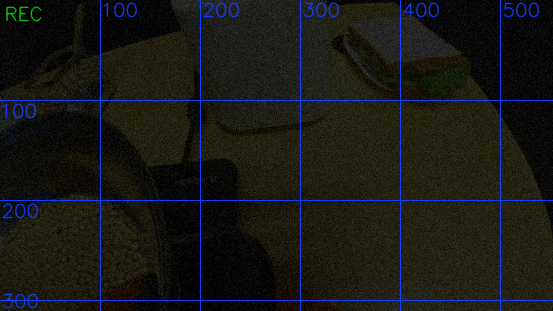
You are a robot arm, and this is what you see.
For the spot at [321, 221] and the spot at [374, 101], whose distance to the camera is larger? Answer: The spot at [374, 101].
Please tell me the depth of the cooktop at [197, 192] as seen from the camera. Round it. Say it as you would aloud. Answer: Twenty-one centimetres.
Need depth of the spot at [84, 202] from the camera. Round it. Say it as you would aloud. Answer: Twenty centimetres.
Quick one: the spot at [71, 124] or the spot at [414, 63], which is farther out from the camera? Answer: The spot at [414, 63].
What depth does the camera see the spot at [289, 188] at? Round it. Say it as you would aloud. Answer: Twenty-five centimetres.
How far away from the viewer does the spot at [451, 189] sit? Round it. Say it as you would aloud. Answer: Twenty-three centimetres.
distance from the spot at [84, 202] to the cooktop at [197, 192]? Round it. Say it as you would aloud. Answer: Ten centimetres.
